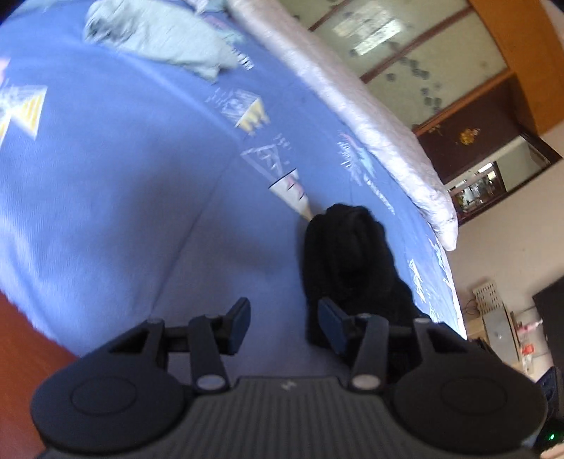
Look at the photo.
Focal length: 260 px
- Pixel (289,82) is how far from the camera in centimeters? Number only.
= 59.7
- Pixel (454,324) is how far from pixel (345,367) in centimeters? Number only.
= 66.1
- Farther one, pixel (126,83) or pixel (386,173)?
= pixel (386,173)
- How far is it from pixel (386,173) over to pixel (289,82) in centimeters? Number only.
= 46.2
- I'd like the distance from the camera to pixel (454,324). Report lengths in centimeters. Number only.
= 67.4
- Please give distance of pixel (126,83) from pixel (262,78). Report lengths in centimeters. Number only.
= 35.2
